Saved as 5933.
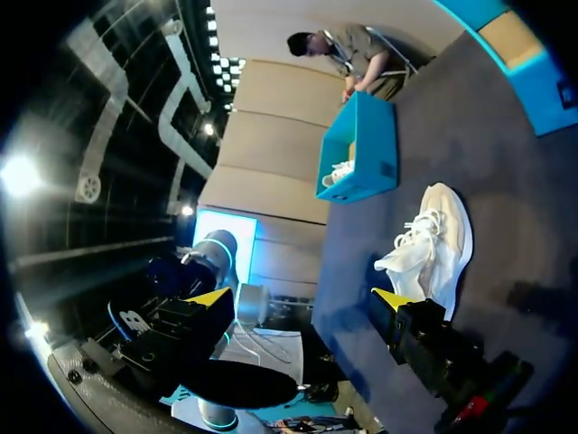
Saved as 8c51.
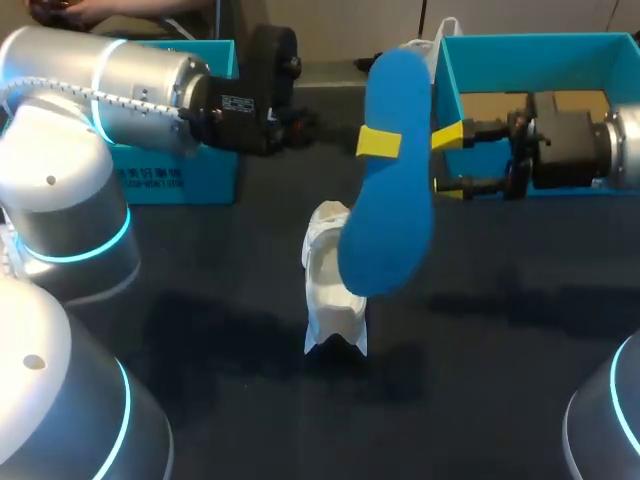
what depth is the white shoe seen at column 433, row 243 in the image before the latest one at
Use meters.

0.23

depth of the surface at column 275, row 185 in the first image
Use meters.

2.28

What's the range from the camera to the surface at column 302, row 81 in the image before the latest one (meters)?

2.10

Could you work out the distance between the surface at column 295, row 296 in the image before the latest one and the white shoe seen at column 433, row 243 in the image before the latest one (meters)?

2.27

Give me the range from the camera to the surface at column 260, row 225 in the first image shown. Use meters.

2.01

